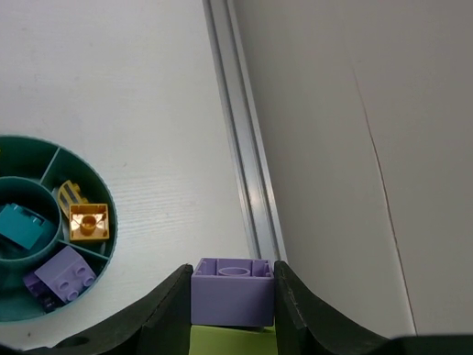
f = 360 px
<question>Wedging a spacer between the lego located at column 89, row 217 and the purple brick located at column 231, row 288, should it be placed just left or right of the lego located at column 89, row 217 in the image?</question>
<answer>Right</answer>
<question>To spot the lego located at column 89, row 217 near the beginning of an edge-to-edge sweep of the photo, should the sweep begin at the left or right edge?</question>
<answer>Left</answer>
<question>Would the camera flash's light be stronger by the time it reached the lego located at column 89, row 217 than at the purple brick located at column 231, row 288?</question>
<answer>No</answer>
